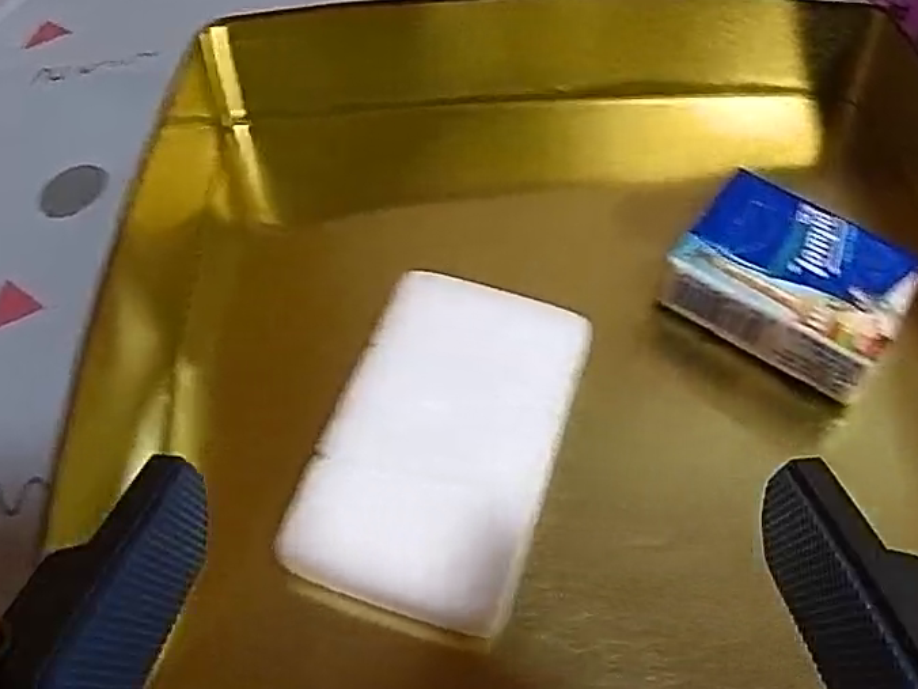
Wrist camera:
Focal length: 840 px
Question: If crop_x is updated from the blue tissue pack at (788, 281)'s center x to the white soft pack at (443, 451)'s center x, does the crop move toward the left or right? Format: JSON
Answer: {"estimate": "left"}

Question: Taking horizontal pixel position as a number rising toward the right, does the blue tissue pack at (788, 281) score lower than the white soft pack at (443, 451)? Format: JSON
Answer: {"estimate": "no"}

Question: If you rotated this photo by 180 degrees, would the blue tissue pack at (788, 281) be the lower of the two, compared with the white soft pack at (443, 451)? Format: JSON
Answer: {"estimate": "yes"}

